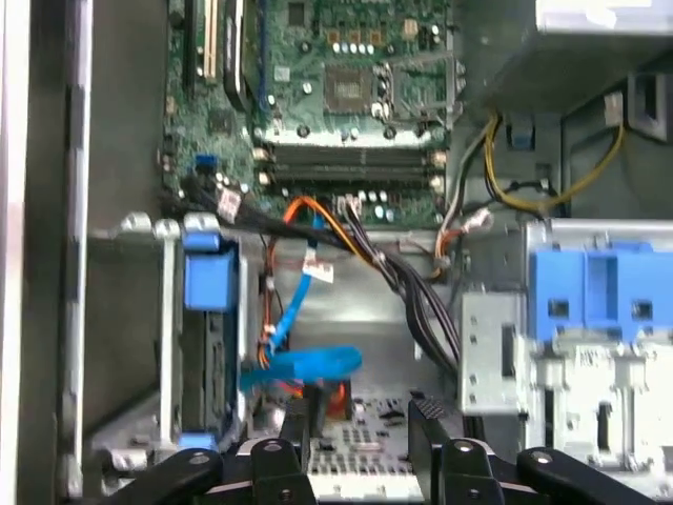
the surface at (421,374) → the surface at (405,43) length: 29.2 cm.
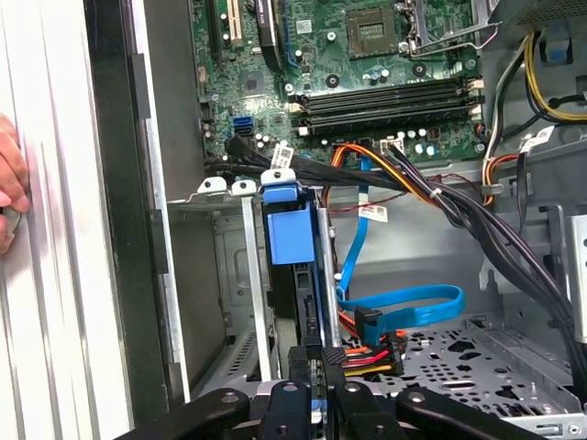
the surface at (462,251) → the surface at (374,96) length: 16.1 cm.
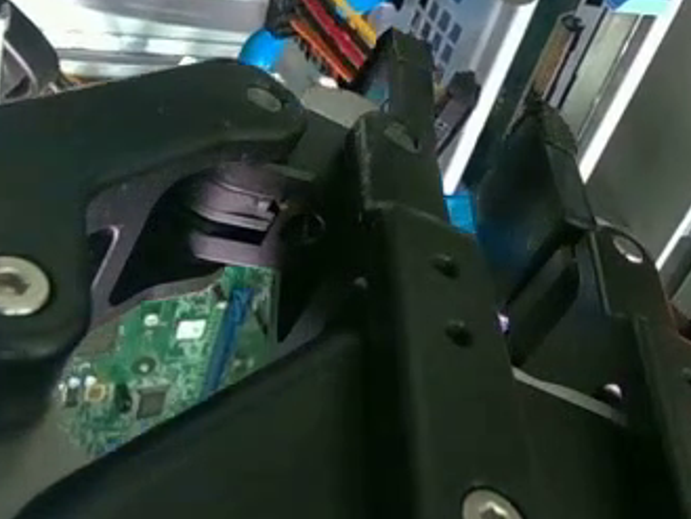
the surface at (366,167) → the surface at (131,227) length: 3.0 cm.
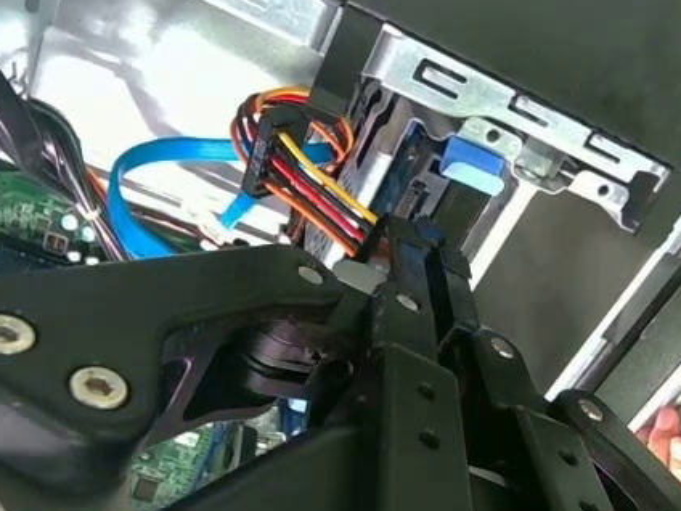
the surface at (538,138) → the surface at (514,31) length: 3.7 cm.
